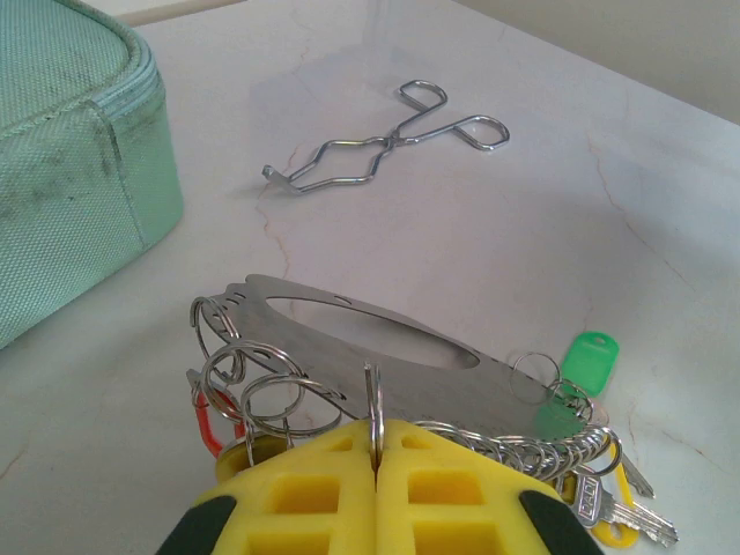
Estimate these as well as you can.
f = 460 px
Is the spot at pixel (703, 339) located more distant from the camera compared to the spot at pixel (406, 118)?
No.
distance from camera to the spot at pixel (220, 535)?
5.7 centimetres.
At what distance from the camera does the spot at pixel (168, 146) appear?
22.3 centimetres.
Which lies at a shorter distance from the camera: the spot at pixel (41, 100) or the spot at pixel (364, 65)?
The spot at pixel (41, 100).
Camera distance of the spot at pixel (605, 45)?
58.5 centimetres.
